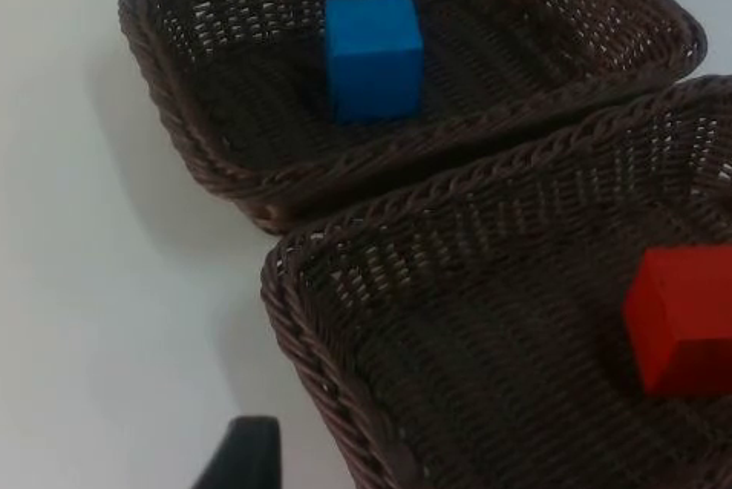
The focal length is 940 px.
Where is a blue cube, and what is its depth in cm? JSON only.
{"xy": [372, 55], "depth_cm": 50.4}
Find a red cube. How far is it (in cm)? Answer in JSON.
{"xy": [706, 318], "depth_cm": 40.0}
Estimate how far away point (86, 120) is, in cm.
56.7
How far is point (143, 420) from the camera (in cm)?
43.6
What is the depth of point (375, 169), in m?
0.450
